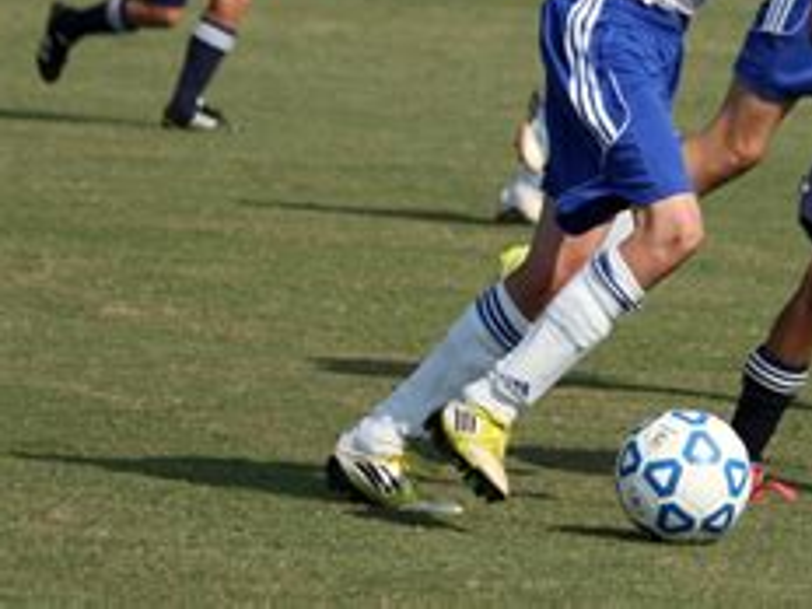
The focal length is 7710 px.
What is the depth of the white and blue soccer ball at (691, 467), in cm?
1539.1
